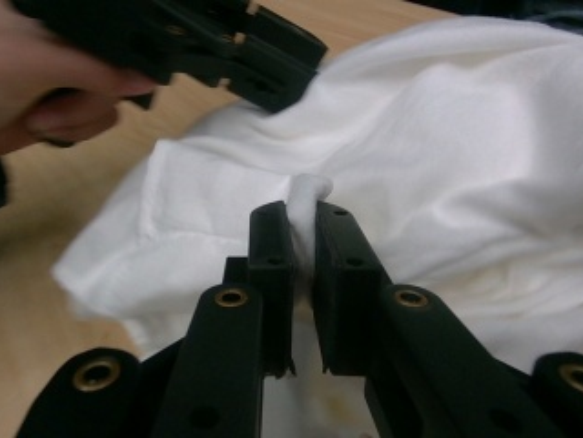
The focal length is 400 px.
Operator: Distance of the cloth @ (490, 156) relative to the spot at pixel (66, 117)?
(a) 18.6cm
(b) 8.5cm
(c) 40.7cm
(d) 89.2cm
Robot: a
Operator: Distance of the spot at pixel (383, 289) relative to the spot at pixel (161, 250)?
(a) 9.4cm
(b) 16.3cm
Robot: a
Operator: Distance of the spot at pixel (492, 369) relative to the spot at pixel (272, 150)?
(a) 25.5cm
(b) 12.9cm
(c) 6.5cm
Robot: b
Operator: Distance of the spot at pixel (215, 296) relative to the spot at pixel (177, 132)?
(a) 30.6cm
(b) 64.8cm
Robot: a
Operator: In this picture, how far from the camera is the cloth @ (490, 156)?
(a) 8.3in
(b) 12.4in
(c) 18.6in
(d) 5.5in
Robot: d
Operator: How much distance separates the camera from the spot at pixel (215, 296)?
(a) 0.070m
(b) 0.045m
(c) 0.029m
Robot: a
